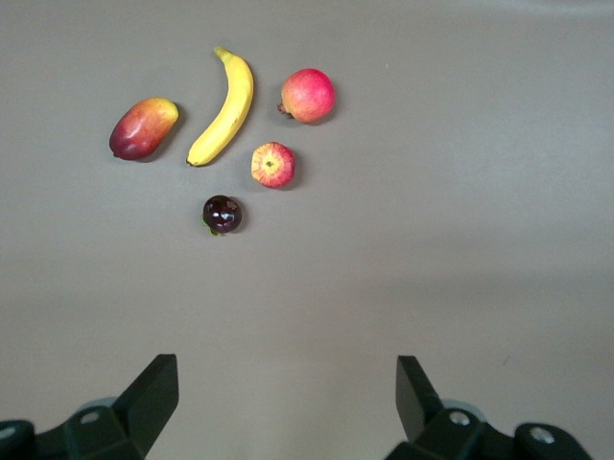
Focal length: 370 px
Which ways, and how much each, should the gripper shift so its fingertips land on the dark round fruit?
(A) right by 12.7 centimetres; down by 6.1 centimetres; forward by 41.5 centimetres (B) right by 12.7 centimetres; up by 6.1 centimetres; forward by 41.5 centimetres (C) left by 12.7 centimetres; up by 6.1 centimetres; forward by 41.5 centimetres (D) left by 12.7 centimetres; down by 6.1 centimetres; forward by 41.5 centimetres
C
